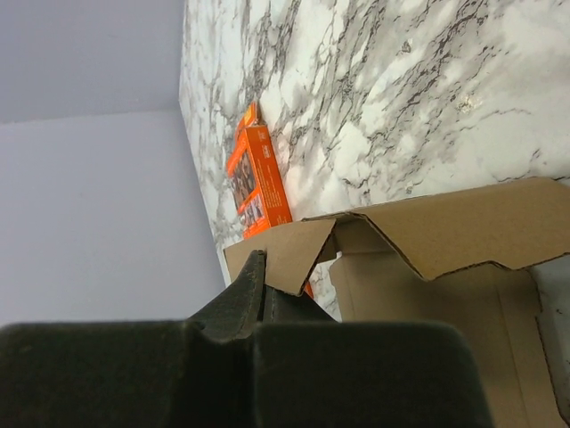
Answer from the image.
* **the spot at [268, 20] vs the spot at [240, 125] nearer:** The spot at [268, 20].
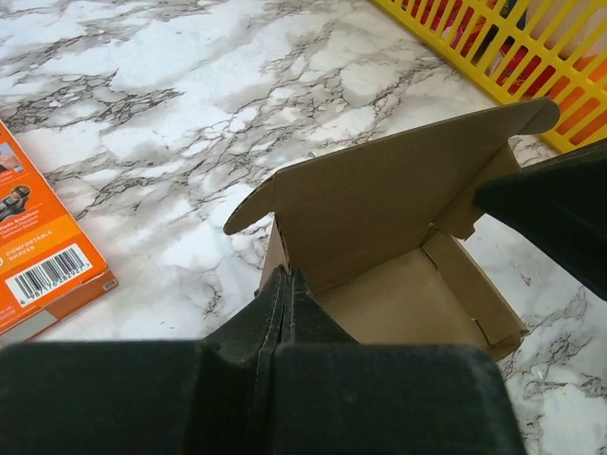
* **the spot at [479, 304] vs the spot at [415, 155] nearer:** The spot at [415, 155].
